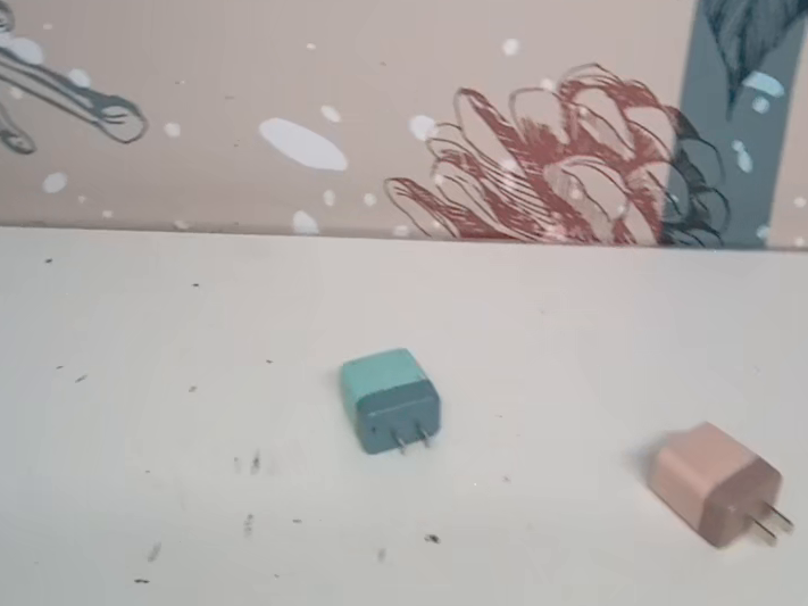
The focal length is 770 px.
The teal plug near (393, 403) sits 0.382 meters from the camera.
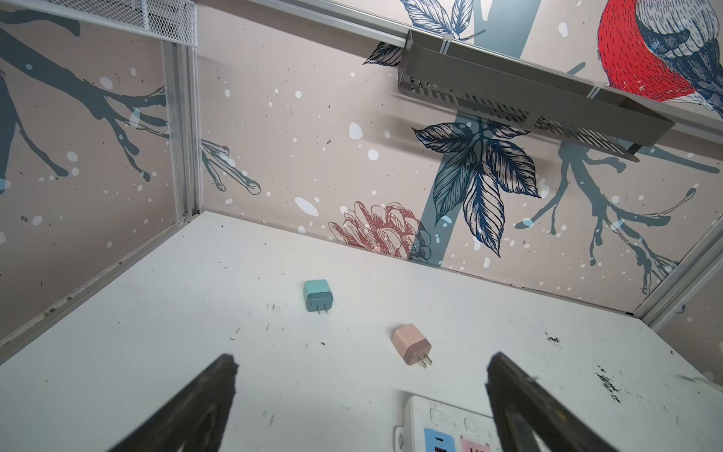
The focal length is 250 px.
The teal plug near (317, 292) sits 0.418 meters from the camera.
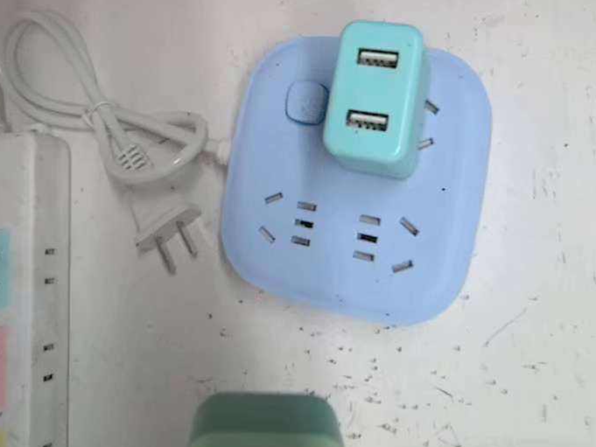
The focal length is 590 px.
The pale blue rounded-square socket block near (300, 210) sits 0.228 meters from the camera.
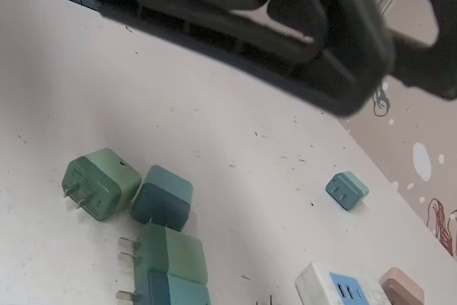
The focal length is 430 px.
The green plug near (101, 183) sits 0.303 meters from the camera.
